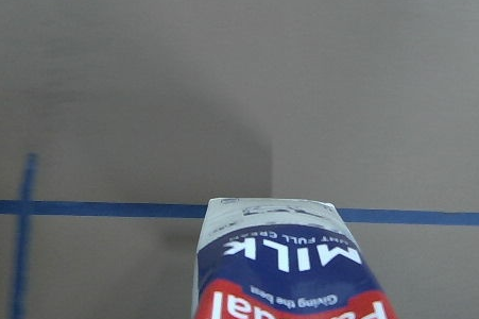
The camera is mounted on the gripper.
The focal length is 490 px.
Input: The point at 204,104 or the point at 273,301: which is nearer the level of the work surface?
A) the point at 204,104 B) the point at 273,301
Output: A
